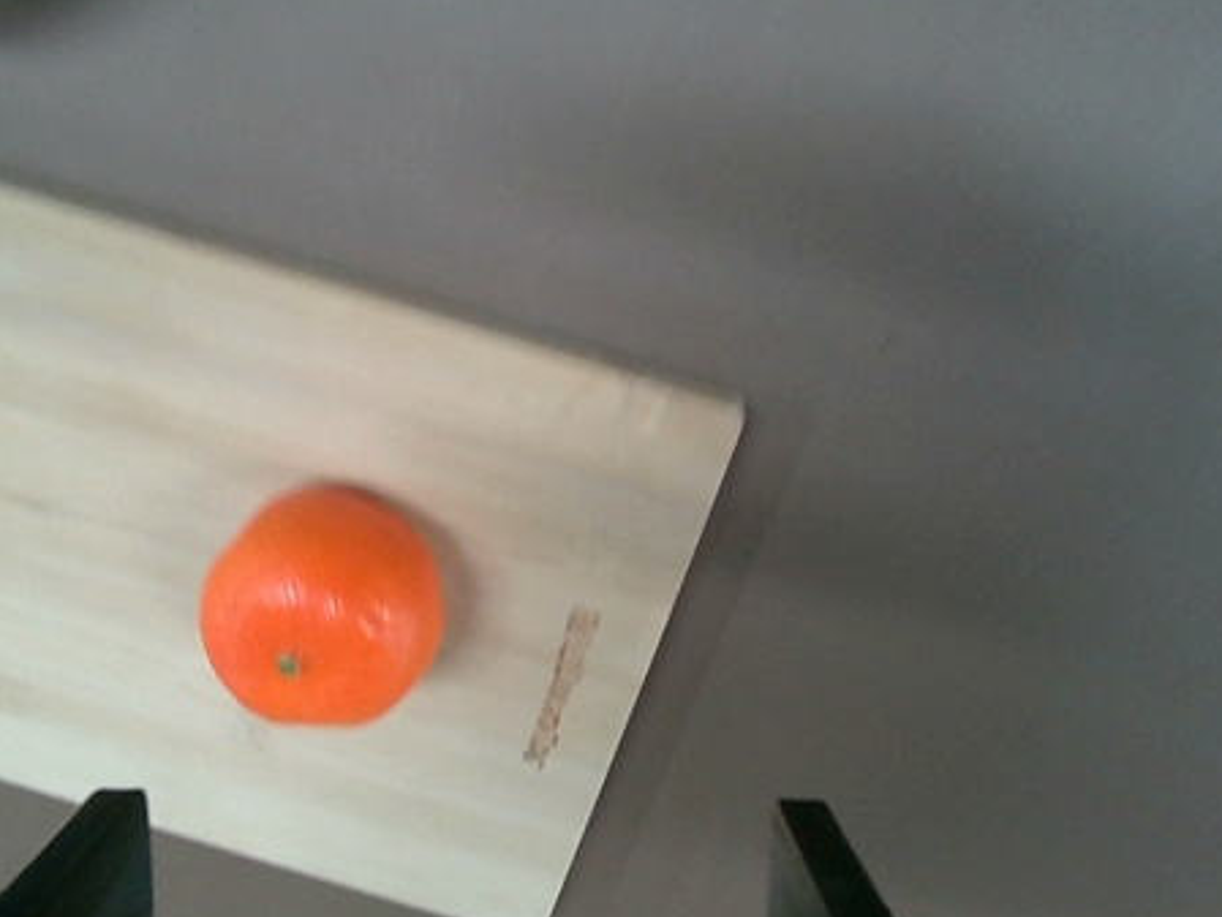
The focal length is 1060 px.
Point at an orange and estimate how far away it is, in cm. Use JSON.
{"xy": [322, 610], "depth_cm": 31.0}
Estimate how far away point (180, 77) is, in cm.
31.7
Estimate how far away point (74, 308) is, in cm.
33.8
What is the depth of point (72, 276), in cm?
33.4
